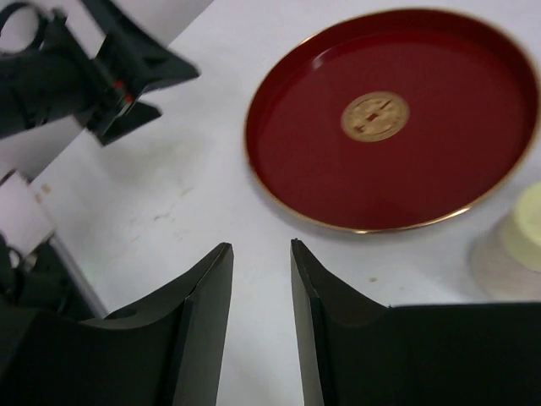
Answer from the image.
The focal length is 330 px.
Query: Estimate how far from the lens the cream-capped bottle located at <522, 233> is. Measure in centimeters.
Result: Around 18.1 cm.
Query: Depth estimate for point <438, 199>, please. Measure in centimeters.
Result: Around 30.8 cm.
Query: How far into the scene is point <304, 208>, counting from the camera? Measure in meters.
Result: Around 0.350 m.
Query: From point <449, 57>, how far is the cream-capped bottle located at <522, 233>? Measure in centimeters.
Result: Around 28.0 cm.
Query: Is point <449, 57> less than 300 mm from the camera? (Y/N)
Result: N.
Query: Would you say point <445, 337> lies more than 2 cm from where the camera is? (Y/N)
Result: Y.
